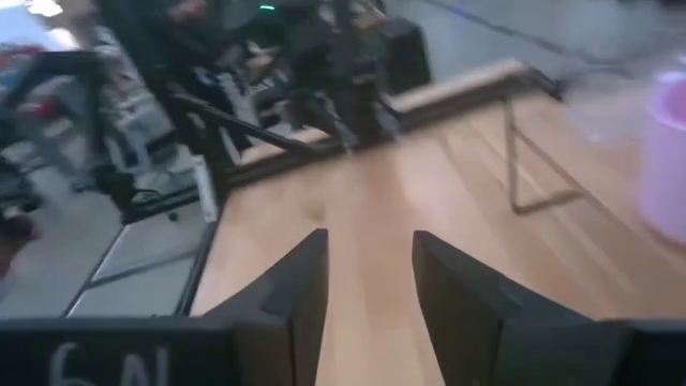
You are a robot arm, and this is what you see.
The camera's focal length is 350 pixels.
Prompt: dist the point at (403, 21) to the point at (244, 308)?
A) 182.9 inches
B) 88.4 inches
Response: B

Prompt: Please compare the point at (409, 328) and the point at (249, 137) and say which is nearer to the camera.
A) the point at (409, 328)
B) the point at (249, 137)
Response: A

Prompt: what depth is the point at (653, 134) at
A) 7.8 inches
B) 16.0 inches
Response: A

